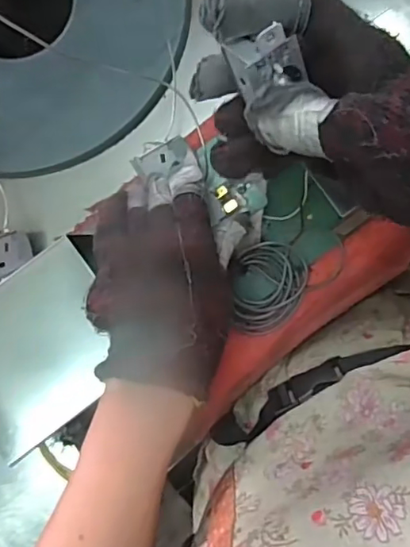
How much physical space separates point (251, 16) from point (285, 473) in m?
0.244

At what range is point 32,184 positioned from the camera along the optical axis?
525 millimetres

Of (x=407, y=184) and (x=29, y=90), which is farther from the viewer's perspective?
(x=29, y=90)

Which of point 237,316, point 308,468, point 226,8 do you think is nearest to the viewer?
point 226,8

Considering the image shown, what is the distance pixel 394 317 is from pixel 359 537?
0.701ft

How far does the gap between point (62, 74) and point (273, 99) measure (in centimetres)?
32.6

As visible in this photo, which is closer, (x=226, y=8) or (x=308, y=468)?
(x=226, y=8)

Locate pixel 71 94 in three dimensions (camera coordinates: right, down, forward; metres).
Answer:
(-0.123, -0.166, 0.501)

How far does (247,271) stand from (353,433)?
7.29 inches

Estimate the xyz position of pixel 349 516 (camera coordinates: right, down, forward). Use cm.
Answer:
(6.3, 10.4, 24.8)

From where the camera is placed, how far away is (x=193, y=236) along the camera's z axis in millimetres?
363

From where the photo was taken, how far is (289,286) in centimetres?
46.7

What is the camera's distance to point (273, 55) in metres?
0.241

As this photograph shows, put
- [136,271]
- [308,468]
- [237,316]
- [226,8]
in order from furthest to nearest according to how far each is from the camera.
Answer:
1. [237,316]
2. [136,271]
3. [308,468]
4. [226,8]

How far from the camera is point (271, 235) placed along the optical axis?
0.470 metres

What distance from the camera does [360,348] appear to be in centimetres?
40.1

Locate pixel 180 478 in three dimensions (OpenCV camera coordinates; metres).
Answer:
(-0.018, 0.167, 0.489)

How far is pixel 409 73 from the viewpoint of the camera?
0.232 metres

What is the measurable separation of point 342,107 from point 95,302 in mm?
210

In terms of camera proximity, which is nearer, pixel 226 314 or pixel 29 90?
pixel 226 314

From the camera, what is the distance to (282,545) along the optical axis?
25.3 cm

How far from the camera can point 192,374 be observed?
35.2 cm

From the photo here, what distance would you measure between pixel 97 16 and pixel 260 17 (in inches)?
12.22
